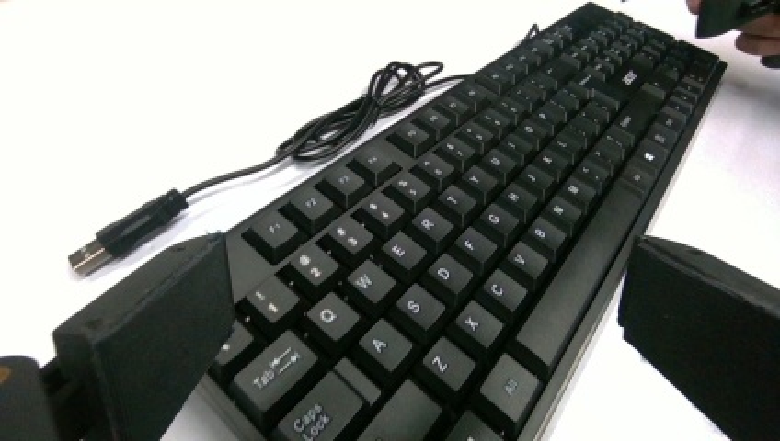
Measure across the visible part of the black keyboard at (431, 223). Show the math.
Real size ~ 13.1 cm
Edges: (322, 169), (603, 309)
Size in pixels = sqrt((603 - 322)**2 + (309 - 169)**2) = 314 px
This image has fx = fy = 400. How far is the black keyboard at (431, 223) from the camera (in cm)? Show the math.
Depth = focal length * real size / size in pixels = 400 * 13.1 / 314 = 16.7 cm
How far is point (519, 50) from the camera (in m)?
0.28
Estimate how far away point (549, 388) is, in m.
0.13
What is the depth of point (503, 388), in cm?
12.9
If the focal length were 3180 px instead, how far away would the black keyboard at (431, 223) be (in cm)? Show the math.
Depth = focal length * real size / size in pixels = 3180 * 13.1 / 314 = 132.7 cm
